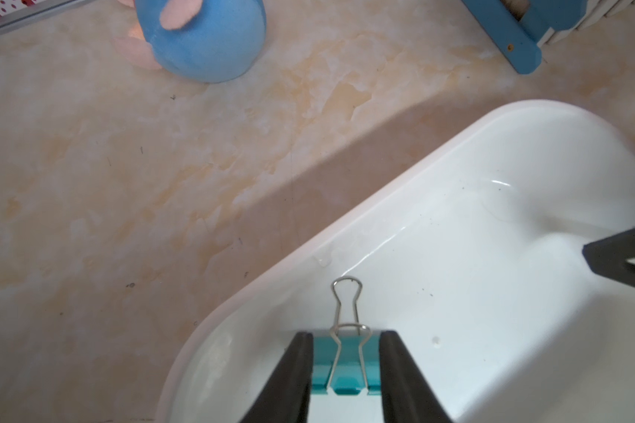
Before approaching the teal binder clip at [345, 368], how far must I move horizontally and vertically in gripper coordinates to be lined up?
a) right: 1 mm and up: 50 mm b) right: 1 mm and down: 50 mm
b)
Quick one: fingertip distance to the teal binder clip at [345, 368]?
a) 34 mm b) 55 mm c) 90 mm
b)
